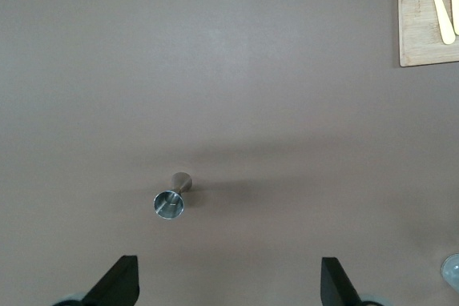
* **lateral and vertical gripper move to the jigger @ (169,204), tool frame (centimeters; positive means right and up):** [-12.4, -6.6]
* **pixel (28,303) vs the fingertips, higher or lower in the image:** lower
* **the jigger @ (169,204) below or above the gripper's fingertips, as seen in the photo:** above
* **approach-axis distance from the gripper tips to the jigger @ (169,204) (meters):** 0.338
